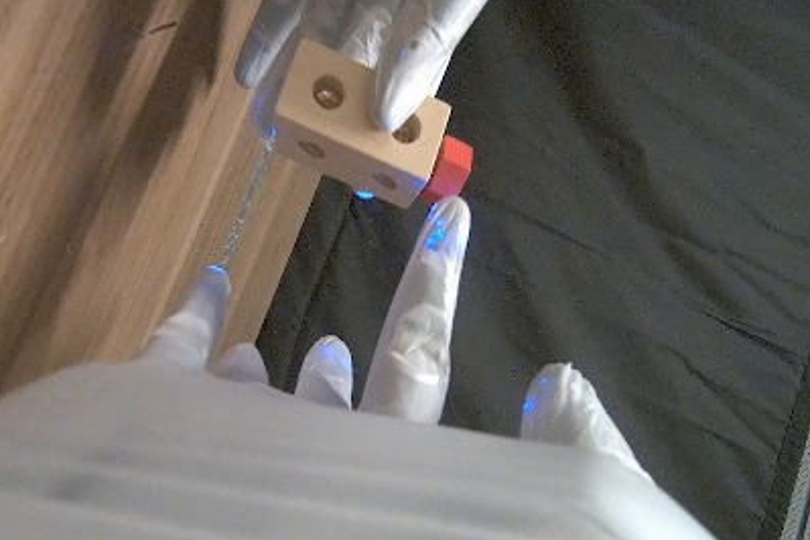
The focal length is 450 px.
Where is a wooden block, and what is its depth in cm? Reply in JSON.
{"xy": [376, 159], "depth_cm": 16.8}
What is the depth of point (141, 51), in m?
0.202
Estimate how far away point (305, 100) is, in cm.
16.5
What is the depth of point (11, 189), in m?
0.163
